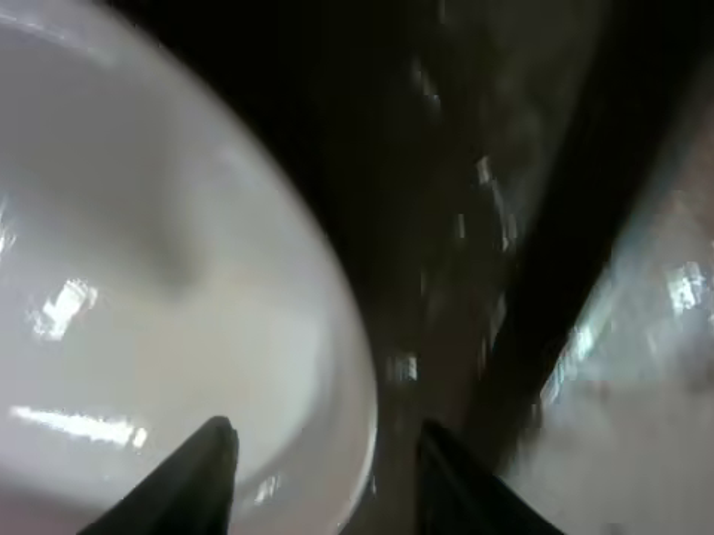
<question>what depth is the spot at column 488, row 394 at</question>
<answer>Somewhere near 12.8 cm.</answer>
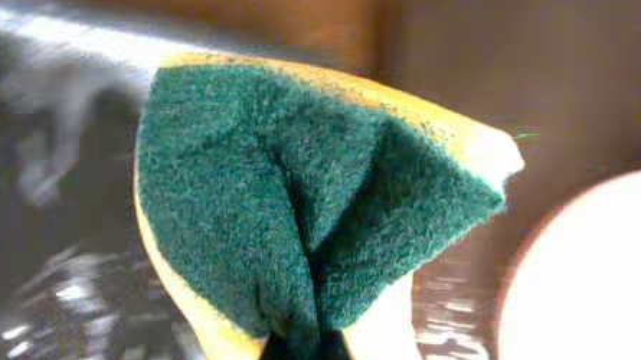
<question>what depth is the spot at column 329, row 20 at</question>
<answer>Somewhere near 23.8 cm.</answer>
